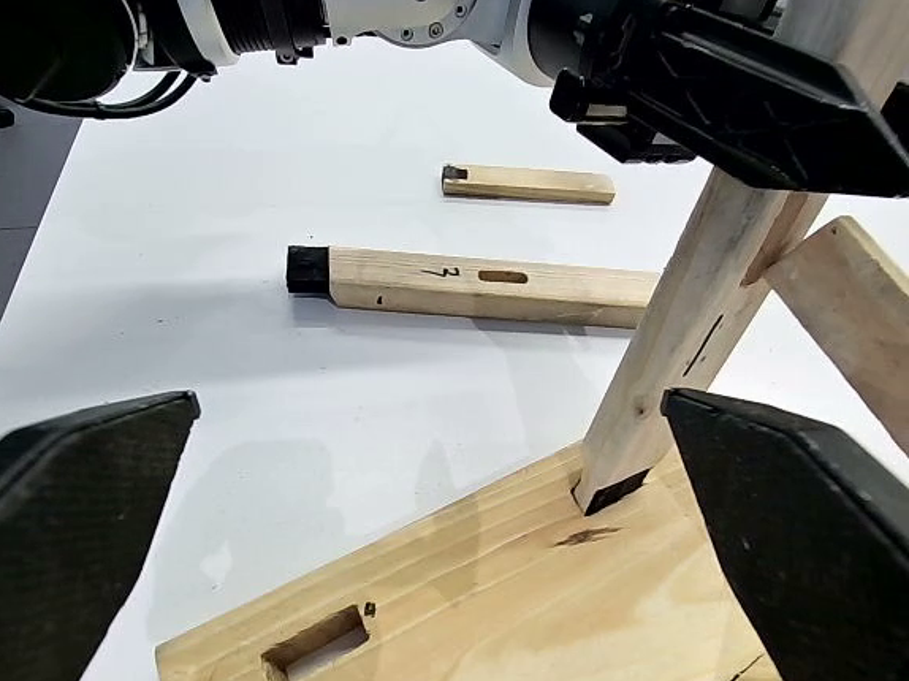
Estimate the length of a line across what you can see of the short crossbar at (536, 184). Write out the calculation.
True size ≈ 13.6 cm
Edges: (442, 179), (616, 190)
Size in the image = √((616 − 442)² + (190 − 179)²) = 174 px
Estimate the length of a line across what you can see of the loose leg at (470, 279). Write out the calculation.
True size ≈ 3.8 cm
Edges: (467, 317), (472, 258)
Size in the image = √((472 − 467)² + (317 − 258)²) = 59 px
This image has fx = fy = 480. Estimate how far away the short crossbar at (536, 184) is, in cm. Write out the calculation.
Distance = focal length × true size / size in the image = 480 × 13.6 / 174 = 37.5 cm
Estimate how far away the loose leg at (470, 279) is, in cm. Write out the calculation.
Distance = focal length × true size / size in the image = 480 × 3.8 / 59 = 30.9 cm
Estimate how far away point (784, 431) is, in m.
0.07
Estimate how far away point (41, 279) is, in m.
0.29
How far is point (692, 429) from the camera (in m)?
0.09
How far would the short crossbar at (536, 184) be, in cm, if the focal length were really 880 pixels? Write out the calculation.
Distance = focal length × true size / size in the image = 880 × 13.6 / 174 = 68.8 cm
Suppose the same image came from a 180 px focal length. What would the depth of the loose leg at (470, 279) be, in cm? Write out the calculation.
Distance = focal length × true size / size in the image = 180 × 3.8 / 59 = 11.6 cm
